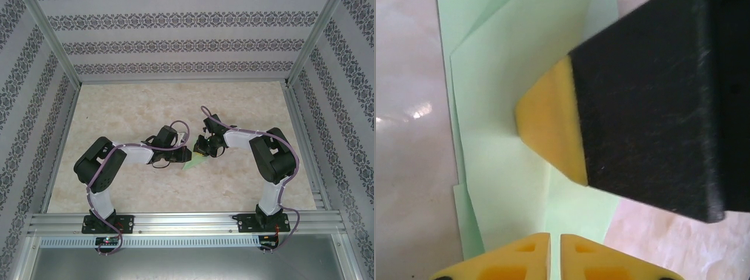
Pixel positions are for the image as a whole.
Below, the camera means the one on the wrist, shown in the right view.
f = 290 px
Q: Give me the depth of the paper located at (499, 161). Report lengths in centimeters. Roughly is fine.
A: Around 11 cm.
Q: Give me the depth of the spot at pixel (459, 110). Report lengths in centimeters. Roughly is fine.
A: Around 9 cm.
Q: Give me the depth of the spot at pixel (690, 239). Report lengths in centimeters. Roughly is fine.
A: Around 22 cm.
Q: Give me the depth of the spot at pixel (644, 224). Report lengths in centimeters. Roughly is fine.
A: Around 17 cm.
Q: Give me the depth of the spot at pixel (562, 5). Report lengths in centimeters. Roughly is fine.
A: Around 13 cm.
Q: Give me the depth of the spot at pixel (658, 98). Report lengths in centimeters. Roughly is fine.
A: Around 6 cm.
